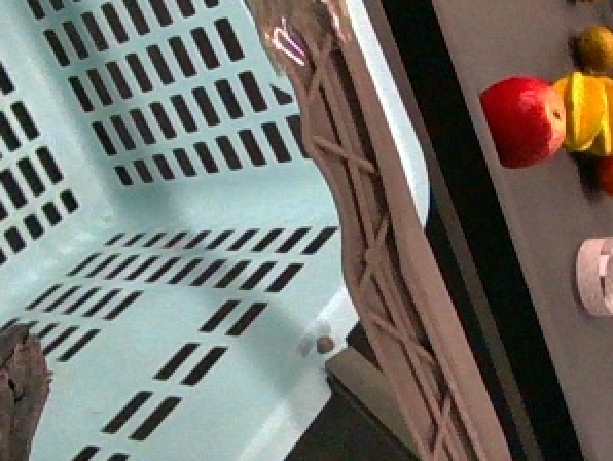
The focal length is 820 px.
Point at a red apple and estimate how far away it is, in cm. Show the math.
Location: (523, 105)
Edge pixels: (513, 77), (540, 159)
Apparent span = √((540 - 513)² + (159 - 77)²) = 86 px
Real span ≈ 9.2 cm
Depth = focal length × real span / apparent span = 820 × 9.2 / 86 = 87.7 cm
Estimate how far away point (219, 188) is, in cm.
44.8
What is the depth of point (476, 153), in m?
0.770
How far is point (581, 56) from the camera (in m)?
1.170
